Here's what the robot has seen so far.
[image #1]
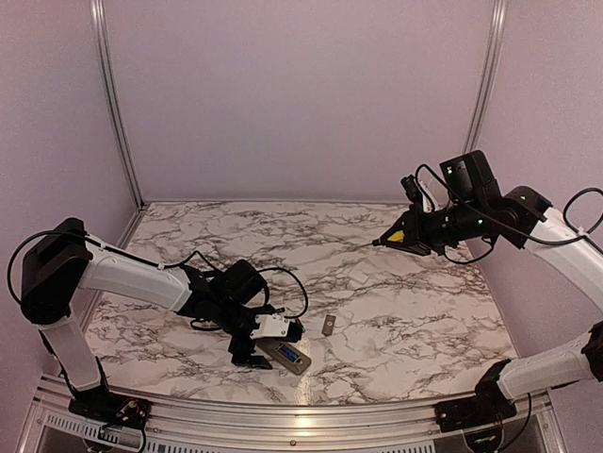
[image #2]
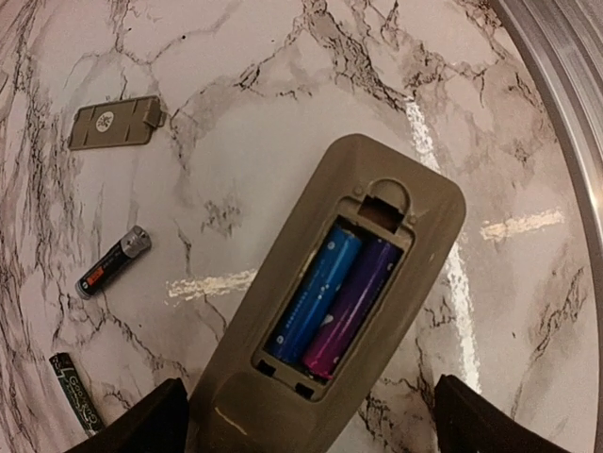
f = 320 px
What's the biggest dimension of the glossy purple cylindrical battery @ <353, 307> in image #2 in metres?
0.043 m.
